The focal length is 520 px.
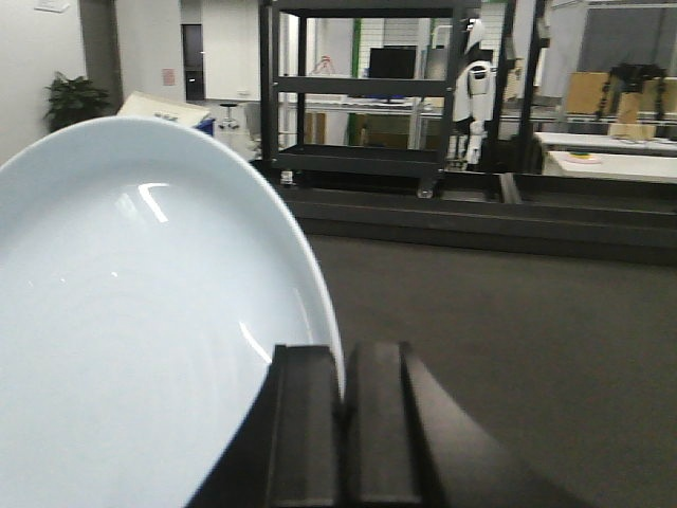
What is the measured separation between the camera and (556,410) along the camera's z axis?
25.87 inches

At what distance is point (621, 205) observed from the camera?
66.89 inches

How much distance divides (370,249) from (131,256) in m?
1.011

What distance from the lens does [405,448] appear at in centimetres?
8.3

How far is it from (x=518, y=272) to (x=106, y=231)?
38.94 inches

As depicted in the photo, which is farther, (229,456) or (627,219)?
(627,219)

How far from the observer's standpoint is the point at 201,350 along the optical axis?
0.175 metres

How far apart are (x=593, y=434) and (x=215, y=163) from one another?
610mm

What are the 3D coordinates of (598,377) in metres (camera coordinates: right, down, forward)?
(0.359, 0.195, 0.727)

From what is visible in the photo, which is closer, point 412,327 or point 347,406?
point 347,406

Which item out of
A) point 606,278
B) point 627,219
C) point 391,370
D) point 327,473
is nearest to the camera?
point 327,473

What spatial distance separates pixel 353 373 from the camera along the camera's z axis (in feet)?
0.329

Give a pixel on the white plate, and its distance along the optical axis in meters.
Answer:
[139, 319], 0.182 meters

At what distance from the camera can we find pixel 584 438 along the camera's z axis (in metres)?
0.607

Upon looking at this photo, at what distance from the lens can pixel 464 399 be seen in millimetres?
677

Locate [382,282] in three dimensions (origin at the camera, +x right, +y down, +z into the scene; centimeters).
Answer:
(8.7, 8.9, 101.6)

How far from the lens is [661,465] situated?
561 millimetres

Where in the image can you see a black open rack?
(360,95)

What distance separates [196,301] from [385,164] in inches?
66.70
